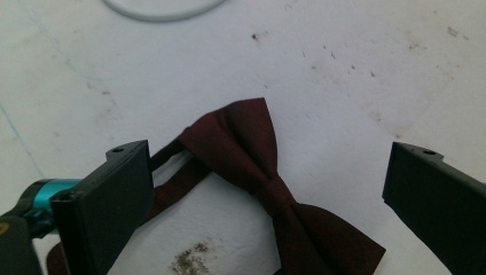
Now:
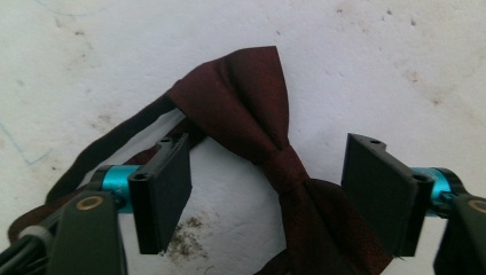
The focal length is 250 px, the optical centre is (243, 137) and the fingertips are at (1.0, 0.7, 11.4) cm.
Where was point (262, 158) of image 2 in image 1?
[256, 188]
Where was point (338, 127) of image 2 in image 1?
[320, 160]
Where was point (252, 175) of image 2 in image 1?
[250, 204]
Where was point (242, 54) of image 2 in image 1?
[237, 105]
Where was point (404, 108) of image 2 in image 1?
[372, 142]
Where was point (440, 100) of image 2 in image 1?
[401, 134]
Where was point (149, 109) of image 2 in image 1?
[162, 151]
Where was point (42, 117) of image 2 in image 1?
[72, 161]
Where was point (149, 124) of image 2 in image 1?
[162, 164]
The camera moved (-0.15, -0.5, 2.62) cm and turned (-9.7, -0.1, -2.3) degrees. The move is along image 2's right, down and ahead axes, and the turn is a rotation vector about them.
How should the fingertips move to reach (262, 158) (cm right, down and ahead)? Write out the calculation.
In image 1: (256, 188)
Lens distortion: small
Without the rotation = (256, 188) rotated by (9.7, 0.1, 2.3) degrees = (255, 145)
Disparity in y = 145 - 158 = -13 px
Pixels from centre = 145 - 137 = 8 px
Depth = (focal length * move down - pixels from centre * move ahead) / disparity = (250 * (-0.5) - 8 * 2.62) / (-13) = (-125 - 20.96) / (-13) = -145.96 / (-13) = 11.2 cm
Right of the camera = (x - centre x) * depth / focal length = (262 - 243) * 11.2 / 250 = 0.9 cm
Down from the camera = (y - centre y) * depth / focal length = (158 - 137) * 11.2 / 250 = 0.9 cm
Offset = (right, down, depth) - fingertips = (0.9, 0.9, 11.2) - (1.0, 0.7, 11.4) = (-0.1, 0.2, -0.2) cm
Would closing now pinch that exact spot? yes
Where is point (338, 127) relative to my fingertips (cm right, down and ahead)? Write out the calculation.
In image 1: (320, 160)
Lens distortion: small
Without the rotation = (320, 160) rotated by (9.7, 0.1, 2.3) degrees = (320, 121)
Disparity in x = 320 - 338 = -18 px
Pixels from centre = 320 - 243 = 77 px
Depth = (focal length * move right - pixels from centre * move ahead) / disparity = (250 * (-0.15) - 77 * 2.62) / (-18) = (-37.5 - 201.74) / (-18) = -239.24 / (-18) = 13.3 cm
Right of the camera = (x - centre x) * depth / focal length = (338 - 243) * 13.3 / 250 = 5.1 cm
Down from the camera = (y - centre y) * depth / focal length = (127 - 137) * 13.3 / 250 = -0.5 cm
Offset = (right, down, depth) - fingertips = (5.1, -0.5, 13.3) - (1.0, 0.7, 11.4) = (4.1, -1.2, 1.9) cm
Would closing now pinch that exact spot? no
